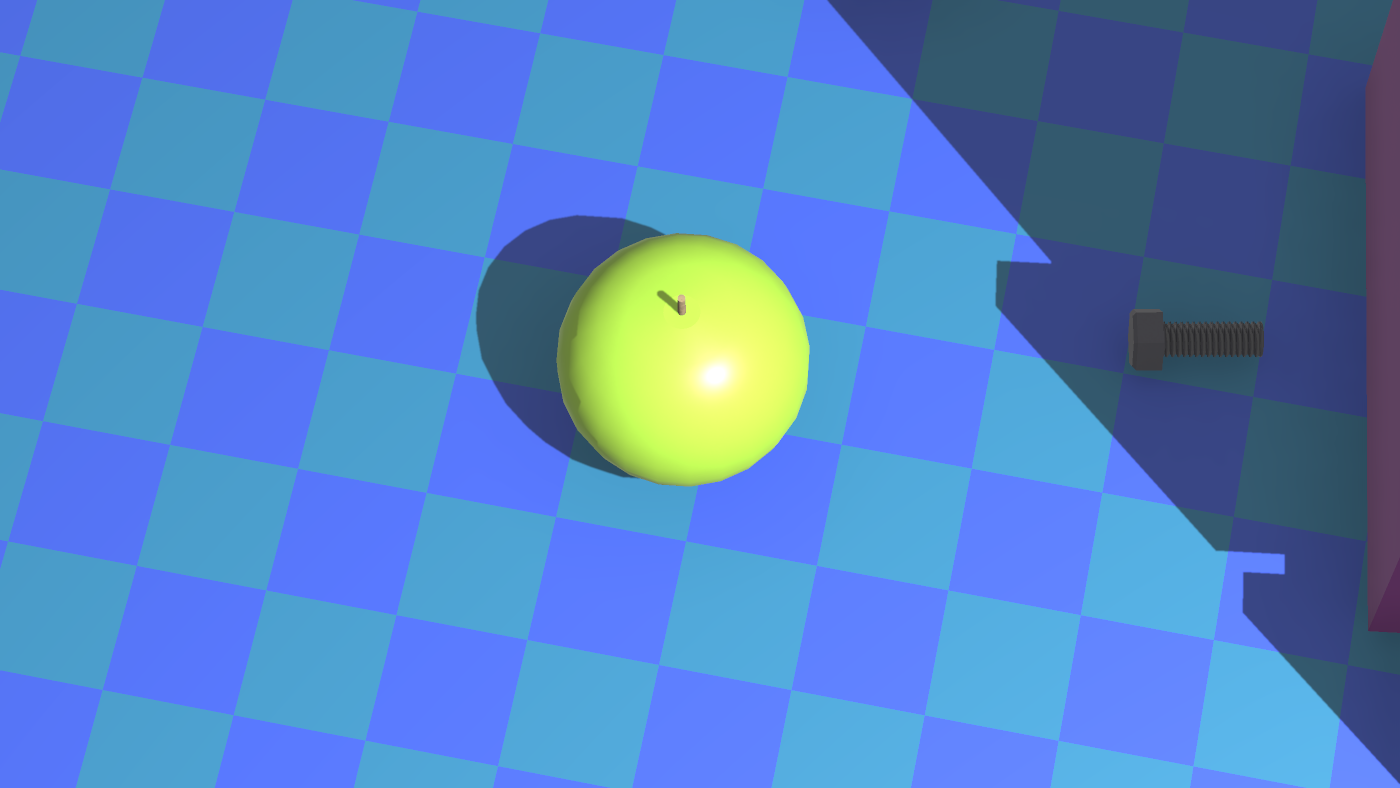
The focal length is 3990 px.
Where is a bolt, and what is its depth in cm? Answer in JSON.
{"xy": [1187, 339], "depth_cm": 127.8}
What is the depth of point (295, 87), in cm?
133.1
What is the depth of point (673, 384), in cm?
121.4
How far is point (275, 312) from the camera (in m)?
1.299
